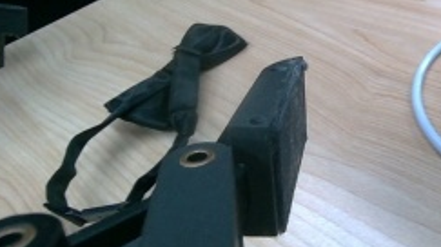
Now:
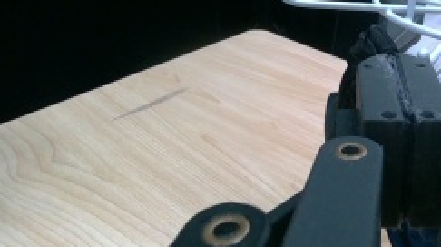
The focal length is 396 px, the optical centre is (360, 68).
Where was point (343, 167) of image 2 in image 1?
on the gripper
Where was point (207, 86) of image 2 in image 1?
out of view
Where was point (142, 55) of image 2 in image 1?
out of view
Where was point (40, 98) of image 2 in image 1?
hidden
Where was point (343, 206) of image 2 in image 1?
on the gripper
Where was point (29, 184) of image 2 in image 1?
[82, 63]
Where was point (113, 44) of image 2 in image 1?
out of view
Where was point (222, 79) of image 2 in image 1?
out of view
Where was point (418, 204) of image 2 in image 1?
on the gripper
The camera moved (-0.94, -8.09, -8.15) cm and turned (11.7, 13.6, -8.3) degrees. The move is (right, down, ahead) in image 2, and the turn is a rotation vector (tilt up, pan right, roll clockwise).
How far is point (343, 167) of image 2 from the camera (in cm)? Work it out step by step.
Match in image 1: it moves with the camera, so can't triangulate
Estimated depth ≈ 6.6 cm
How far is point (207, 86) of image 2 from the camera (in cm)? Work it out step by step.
Match in image 1: out of view, so can't triangulate
Estimated depth ≈ 49.0 cm
